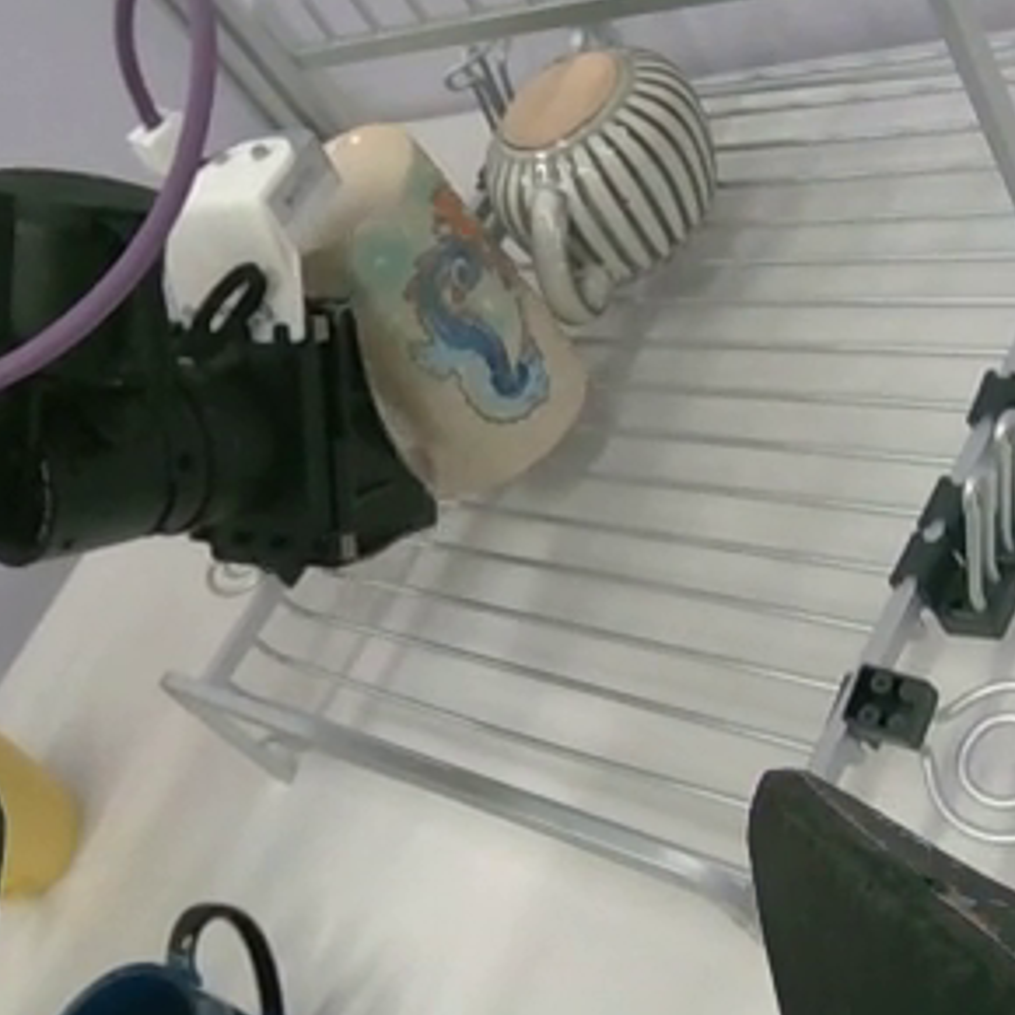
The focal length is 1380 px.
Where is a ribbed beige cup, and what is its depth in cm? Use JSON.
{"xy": [614, 152], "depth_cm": 58.3}
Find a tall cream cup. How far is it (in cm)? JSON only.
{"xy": [460, 320], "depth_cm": 54.7}
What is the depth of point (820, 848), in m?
0.13
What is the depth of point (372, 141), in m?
0.54
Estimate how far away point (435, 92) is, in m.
0.90
